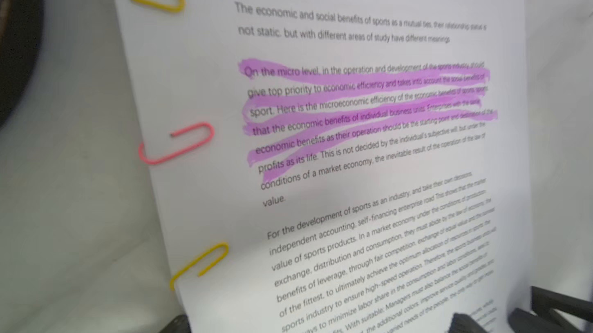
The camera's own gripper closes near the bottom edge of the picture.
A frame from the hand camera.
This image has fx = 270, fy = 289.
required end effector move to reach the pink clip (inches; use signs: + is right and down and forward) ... [-2.1, -2.2, 0.7]
